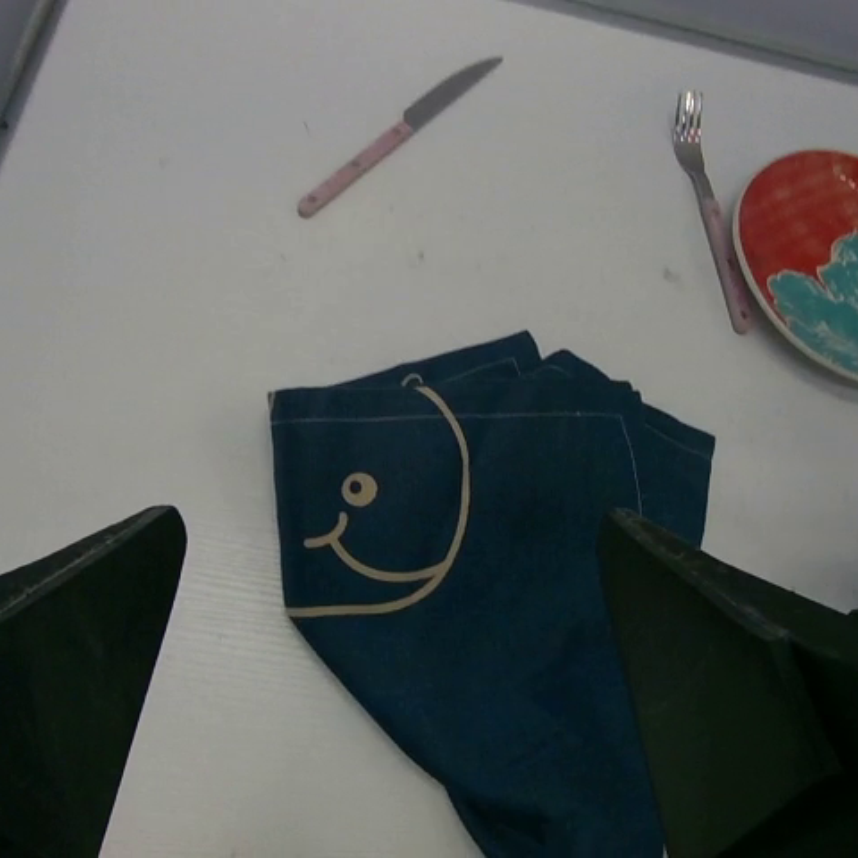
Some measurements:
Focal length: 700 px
Q1. What forward advance puts the fingertips level with the placemat at (478, 537)?
[A] 5.5 inches
[B] 2.9 inches
A1. [A]

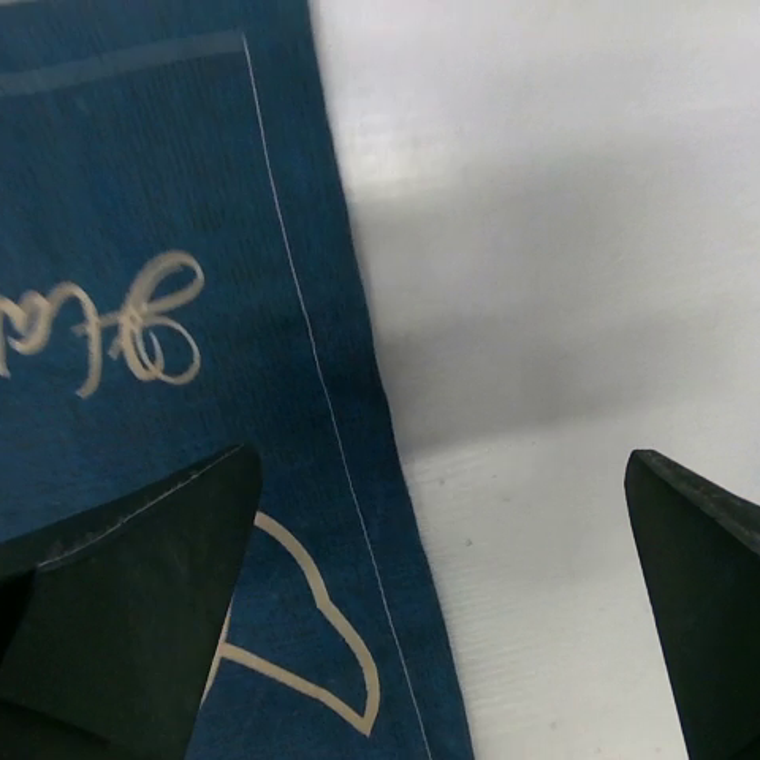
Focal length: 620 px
Q2. What forward advance puts the fingertips level with the cloth at (155, 206)?
[A] 2.5 inches
[B] 4.6 inches
A2. [A]

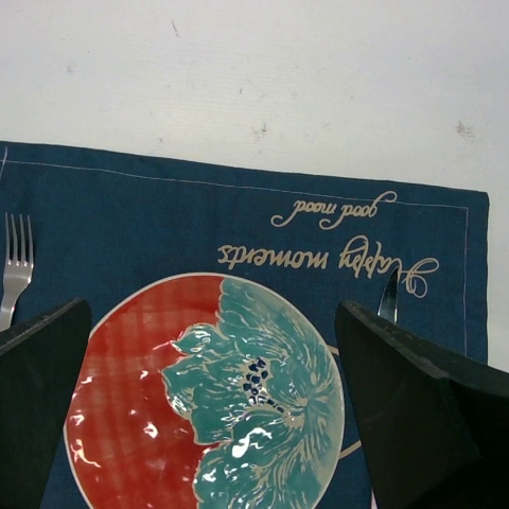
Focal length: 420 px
Q3. What forward advance puts the fingertips level with the fork at (15, 270)?
[A] 9.1 inches
[B] 15.7 inches
[C] 3.0 inches
[D] 5.3 inches
A3. [D]

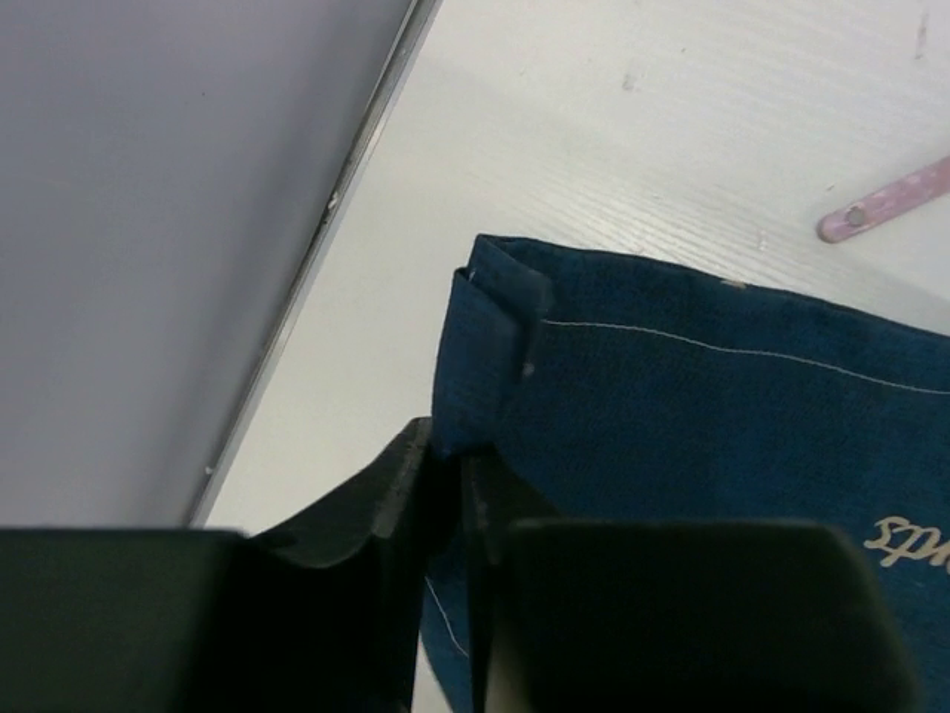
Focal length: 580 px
Q4. What forward advance puts the fingertips level with the metal rail at (342, 208)?
[A] 6.8 inches
[B] 3.8 inches
[C] 2.1 inches
[D] 12.2 inches
A4. [A]

